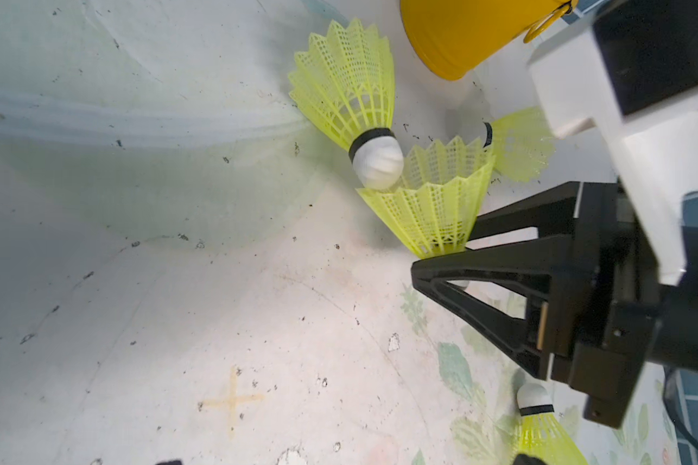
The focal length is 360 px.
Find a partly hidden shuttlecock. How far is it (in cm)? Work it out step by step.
Pixel: (341, 78)
Edges: (301, 111), (394, 101)
Size in pixels = √((394 − 301)² + (111 − 101)²) = 94 px
True size ≈ 5.6 cm
Distance from the camera = focal length × true size ÷ size in pixels = 360 × 5.6 ÷ 94 = 21.4 cm
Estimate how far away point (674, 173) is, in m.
0.113
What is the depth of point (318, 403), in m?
0.211
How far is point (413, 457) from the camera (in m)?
0.245
